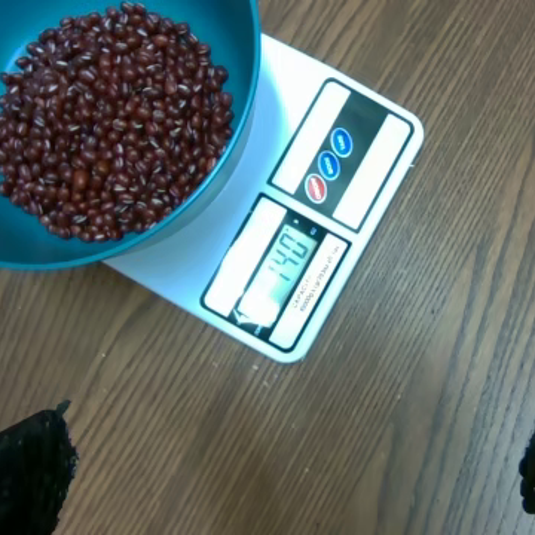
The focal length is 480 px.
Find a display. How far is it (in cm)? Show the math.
Location: (287, 257)
Edge pixels: (252, 321), (301, 232)
Size in pixels = sqrt((301 - 252)^2 + (321 - 232)^2) = 102 px
Physical size ≈ 5.4 cm
Depth = focal length * physical size / size in pixels = 480 * 5.4 / 102 = 25.4 cm
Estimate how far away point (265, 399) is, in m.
0.262
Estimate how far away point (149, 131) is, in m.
0.224
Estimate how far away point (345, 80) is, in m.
0.261
